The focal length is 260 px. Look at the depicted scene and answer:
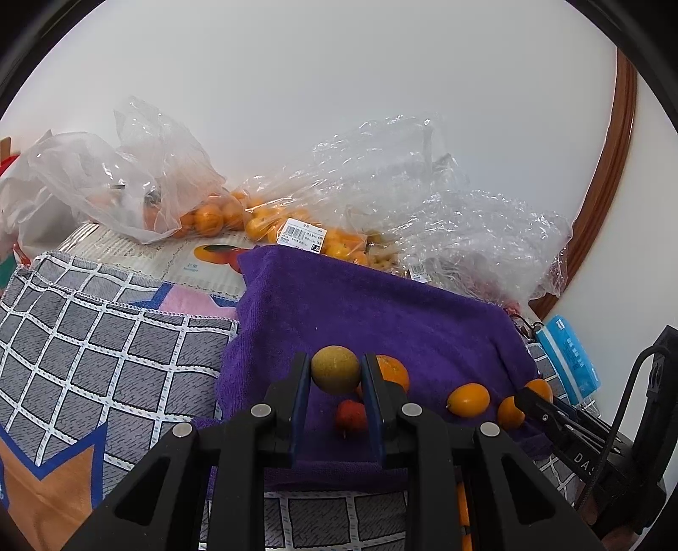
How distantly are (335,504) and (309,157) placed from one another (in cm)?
33.4

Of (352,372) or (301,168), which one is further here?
(301,168)

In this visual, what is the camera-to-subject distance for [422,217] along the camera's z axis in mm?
327

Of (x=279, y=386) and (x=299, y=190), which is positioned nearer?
(x=279, y=386)

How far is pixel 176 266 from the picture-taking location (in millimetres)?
231

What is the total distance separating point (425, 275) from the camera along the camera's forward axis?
0.327 m

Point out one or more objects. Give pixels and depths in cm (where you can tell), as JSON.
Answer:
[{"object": "purple towel", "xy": [373, 318], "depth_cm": 27.0}, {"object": "small red fruit", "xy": [351, 416], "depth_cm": 15.2}, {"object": "grey checked cloth", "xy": [85, 339]}, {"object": "small brownish-yellow round fruit", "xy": [336, 369], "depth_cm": 10.8}, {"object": "orange", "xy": [392, 373], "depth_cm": 17.7}]

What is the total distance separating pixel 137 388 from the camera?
12.9 centimetres

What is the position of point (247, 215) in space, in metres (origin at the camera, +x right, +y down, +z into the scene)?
(-0.112, -0.102, 0.312)

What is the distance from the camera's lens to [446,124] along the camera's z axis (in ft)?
1.048

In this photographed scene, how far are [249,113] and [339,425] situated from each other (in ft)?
1.274

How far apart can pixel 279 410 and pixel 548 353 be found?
45.4 centimetres

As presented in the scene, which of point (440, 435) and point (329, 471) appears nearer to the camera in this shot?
point (440, 435)

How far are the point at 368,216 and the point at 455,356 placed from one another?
7.98 inches

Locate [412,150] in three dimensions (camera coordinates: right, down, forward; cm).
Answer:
(9.6, -17.7, 27.5)

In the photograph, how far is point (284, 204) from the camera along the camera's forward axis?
304 mm

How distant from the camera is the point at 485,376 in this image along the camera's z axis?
25.0cm

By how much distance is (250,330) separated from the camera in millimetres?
164
